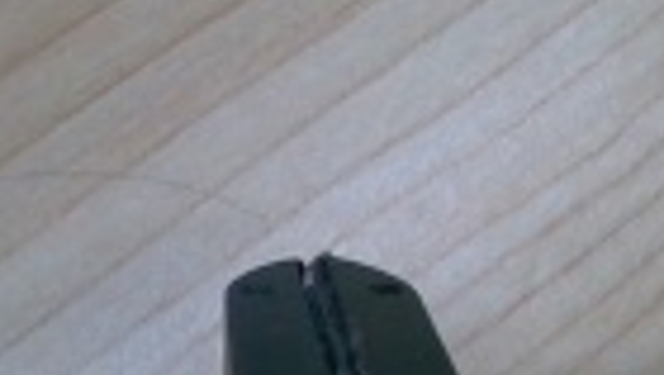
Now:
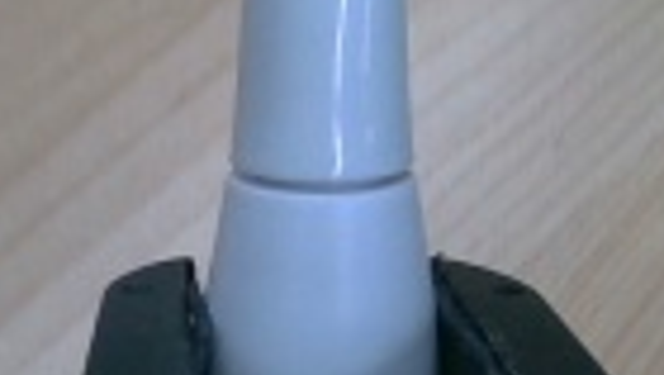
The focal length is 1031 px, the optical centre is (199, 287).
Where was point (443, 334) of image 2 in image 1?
on the gripper
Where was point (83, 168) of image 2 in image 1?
out of view
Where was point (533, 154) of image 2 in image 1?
out of view
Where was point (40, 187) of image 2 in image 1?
out of view
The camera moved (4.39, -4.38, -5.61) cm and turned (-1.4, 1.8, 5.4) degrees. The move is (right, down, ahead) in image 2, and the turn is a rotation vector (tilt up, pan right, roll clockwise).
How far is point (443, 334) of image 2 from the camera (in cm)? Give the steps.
Same point in image 1: it moves with the camera, so can't triangulate
Depth by eye ≈ 9.6 cm
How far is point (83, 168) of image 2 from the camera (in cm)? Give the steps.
Same point in image 1: out of view, so can't triangulate
Depth by eye ≈ 20.1 cm
